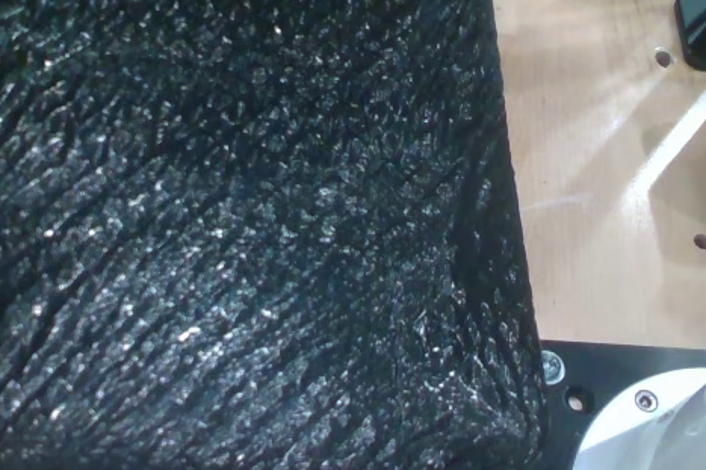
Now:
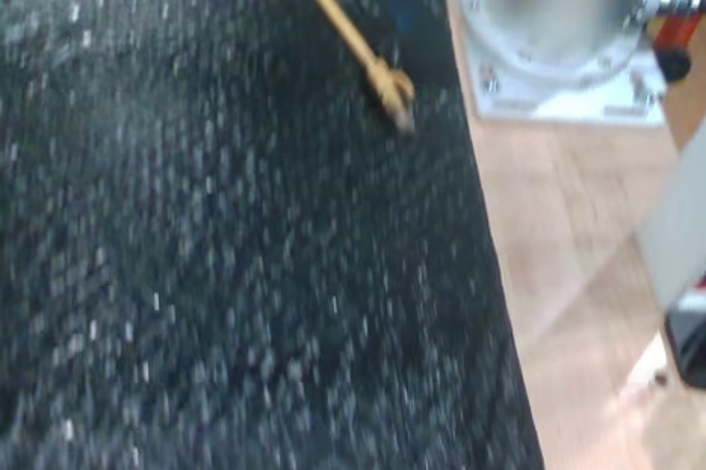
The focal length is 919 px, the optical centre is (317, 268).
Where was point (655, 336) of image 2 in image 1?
[663, 18]
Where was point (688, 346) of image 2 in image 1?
[697, 25]
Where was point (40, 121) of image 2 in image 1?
out of view
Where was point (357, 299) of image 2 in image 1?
out of view
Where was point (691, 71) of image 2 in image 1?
out of view
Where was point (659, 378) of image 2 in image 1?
[661, 57]
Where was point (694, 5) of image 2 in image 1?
out of view
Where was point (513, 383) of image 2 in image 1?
[481, 7]
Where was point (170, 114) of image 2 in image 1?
out of view
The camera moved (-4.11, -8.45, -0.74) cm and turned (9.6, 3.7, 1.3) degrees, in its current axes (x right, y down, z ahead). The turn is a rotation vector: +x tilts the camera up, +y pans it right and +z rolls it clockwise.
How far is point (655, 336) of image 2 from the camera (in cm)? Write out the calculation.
In image 1: (663, 18)
Lens distortion: small
Corrected for the turn = (663, 18) rotated by (-9.6, -3.7, -1.3) degrees = (584, 174)
Shift in y = 174 − 336 = -162 px
Pixels from centre = 174 − 268 = -94 px
Depth = (focal length × move down − pixels from centre × move ahead) ÷ shift = (919 × (-8.45) − (-94) × (-0.74)) ÷ (-162) = (-7765.55 − 69.56) ÷ (-162) = -7835.11 ÷ (-162) = 48.4 cm
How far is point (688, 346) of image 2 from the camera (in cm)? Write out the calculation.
In image 1: (697, 25)
Lens distortion: small
Corrected for the turn = (697, 25) rotated by (-9.6, -3.7, -1.3) degrees = (616, 181)
Shift in y = 181 − 346 = -165 px
Pixels from centre = 181 − 268 = -87 px
Depth = (focal length × move down − pixels from centre × move ahead) ÷ shift = (919 × (-8.45) − (-87) × (-0.74)) ÷ (-165) = (-7765.55 − 64.38) ÷ (-165) = -7829.93 ÷ (-165) = 47.5 cm
